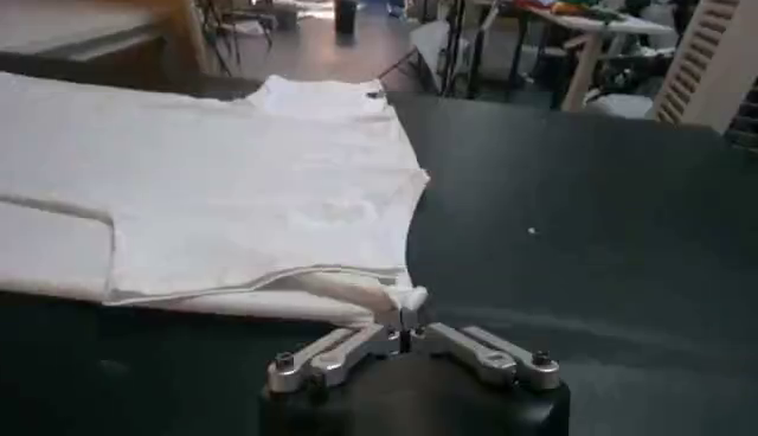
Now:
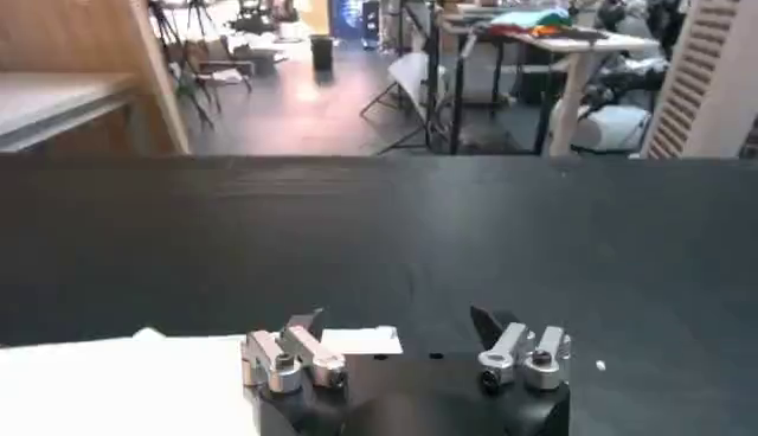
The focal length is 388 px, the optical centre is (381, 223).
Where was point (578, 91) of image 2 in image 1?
[589, 72]
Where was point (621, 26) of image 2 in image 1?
[645, 12]
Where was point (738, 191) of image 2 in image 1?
[685, 145]
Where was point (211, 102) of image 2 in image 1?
[231, 53]
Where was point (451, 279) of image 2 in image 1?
[437, 173]
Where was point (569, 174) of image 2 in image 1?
[549, 120]
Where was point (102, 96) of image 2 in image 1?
[142, 24]
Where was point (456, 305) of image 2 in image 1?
[437, 187]
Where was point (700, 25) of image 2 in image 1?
[708, 13]
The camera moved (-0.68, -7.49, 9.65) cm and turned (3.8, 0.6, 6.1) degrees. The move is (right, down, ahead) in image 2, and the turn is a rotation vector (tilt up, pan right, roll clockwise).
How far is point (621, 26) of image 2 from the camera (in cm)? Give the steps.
Match in image 1: (645, 12)
Lens distortion: small
Corrected for the turn = (645, 12) rotated by (-3.8, -0.6, -6.1) degrees = (609, 20)
Parallax in x = 609 - 621 = -12 px
Pixels from centre = 609 - 381 = 228 px
Depth = (focal length * move right - pixels from centre * move ahead) / parallax = (388 * (-0.68) - 228 * 9.65) / (-12) = (-263.84 - 2200.2) / (-12) = -2464.04 / (-12) = 205.3 cm
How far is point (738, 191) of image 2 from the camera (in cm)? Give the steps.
Match in image 1: (685, 145)
Lens distortion: small
Corrected for the turn = (685, 145) rotated by (-3.8, -0.6, -6.1) degrees = (666, 141)
Parallax in x = 666 - 738 = -72 px
Pixels from centre = 666 - 381 = 285 px
Depth = (focal length * move right - pixels from centre * move ahead) / parallax = (388 * (-0.68) - 285 * 9.65) / (-72) = (-263.84 - 2750.25) / (-72) = -3014.09 / (-72) = 41.9 cm
